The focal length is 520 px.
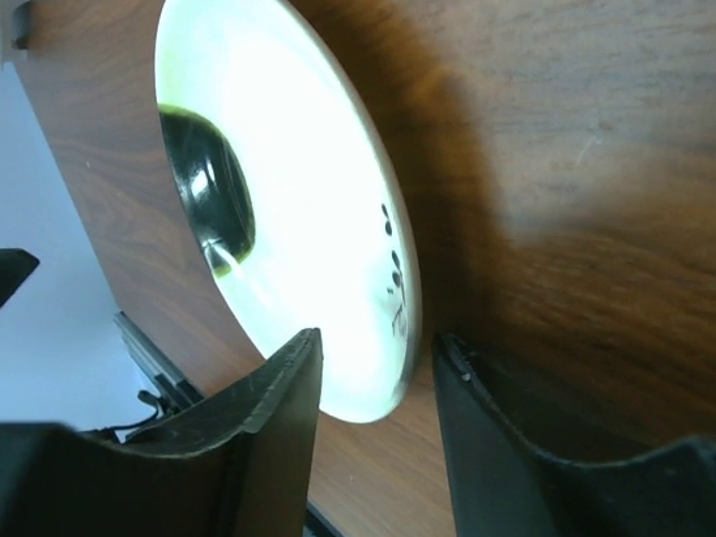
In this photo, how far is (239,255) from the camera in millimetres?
229

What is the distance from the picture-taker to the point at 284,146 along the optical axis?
172 mm

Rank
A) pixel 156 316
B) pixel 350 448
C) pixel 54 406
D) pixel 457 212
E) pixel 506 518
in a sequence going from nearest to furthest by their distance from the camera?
pixel 506 518
pixel 457 212
pixel 350 448
pixel 156 316
pixel 54 406

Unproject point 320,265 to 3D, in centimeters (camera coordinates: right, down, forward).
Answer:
(-1.3, -0.1, 18.5)

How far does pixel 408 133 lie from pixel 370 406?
0.087m

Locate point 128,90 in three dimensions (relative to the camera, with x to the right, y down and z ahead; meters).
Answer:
(-0.131, -0.102, 0.300)

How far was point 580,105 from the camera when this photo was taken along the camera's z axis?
0.090 metres

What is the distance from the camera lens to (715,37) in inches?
2.75

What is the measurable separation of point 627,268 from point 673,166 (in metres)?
0.021

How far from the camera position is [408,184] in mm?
135

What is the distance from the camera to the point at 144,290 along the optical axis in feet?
1.693

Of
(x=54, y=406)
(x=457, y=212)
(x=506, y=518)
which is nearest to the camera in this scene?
(x=506, y=518)

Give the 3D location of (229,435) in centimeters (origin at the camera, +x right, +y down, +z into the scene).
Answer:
(-1.8, 2.3, 7.2)

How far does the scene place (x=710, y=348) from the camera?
8.7 cm

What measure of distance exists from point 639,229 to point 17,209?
2.527 feet

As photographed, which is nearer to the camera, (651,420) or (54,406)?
(651,420)

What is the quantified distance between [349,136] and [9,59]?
525mm

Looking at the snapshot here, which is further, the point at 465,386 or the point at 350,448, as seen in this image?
the point at 350,448

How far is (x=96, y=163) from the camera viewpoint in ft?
1.530

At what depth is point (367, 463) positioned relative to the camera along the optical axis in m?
0.232

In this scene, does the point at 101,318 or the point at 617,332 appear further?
the point at 101,318

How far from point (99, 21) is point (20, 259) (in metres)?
0.139
